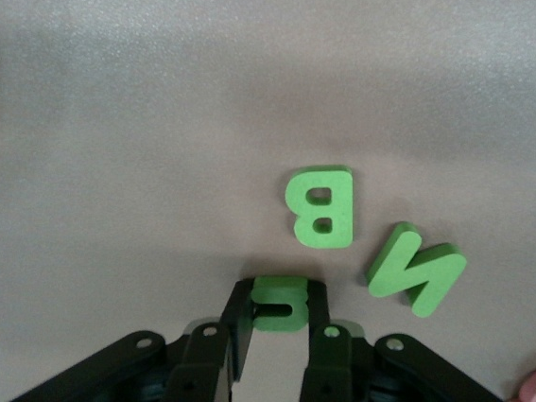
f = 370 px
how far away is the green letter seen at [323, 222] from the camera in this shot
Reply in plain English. Looking through the camera, the green letter seen at [323, 222] is about 14.5 cm away.
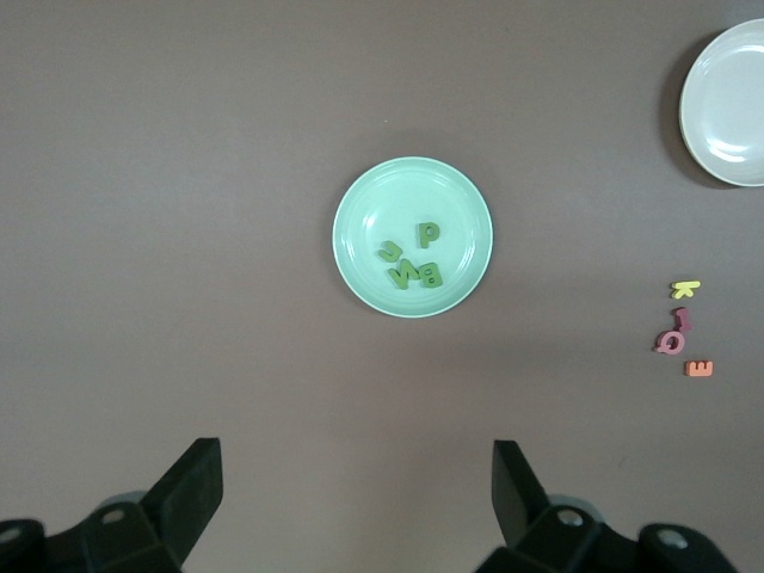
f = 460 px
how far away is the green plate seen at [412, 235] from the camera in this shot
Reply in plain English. Looking through the camera, the green plate seen at [412, 235] is about 59.8 cm away.
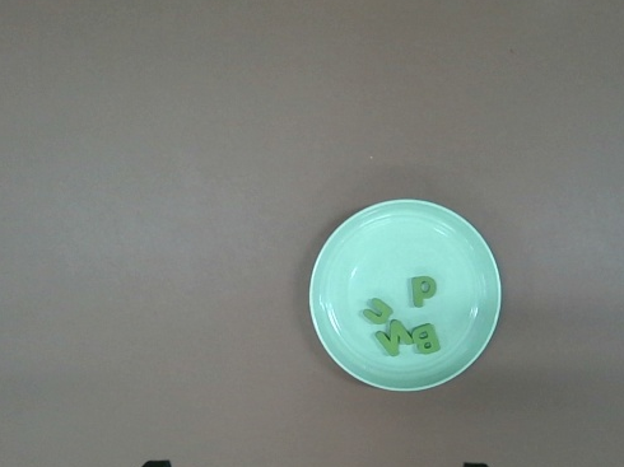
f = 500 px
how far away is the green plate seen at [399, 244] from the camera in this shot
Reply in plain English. Looking through the camera, the green plate seen at [399, 244] is about 53.0 cm away.
